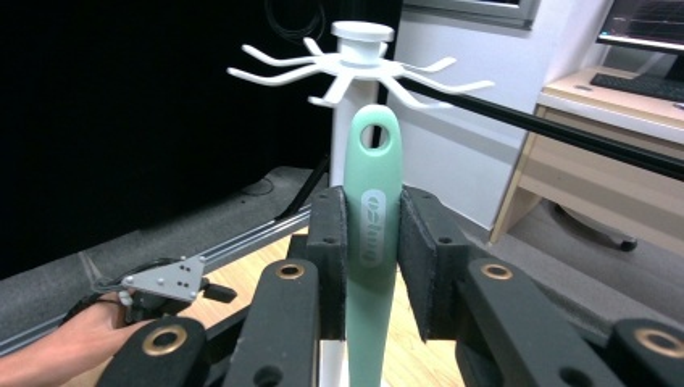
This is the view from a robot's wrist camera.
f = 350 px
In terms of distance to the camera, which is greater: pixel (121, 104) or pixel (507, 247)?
Pixel (507, 247)
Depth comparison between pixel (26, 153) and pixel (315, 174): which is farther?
Pixel (315, 174)
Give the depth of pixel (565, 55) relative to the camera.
1.27m
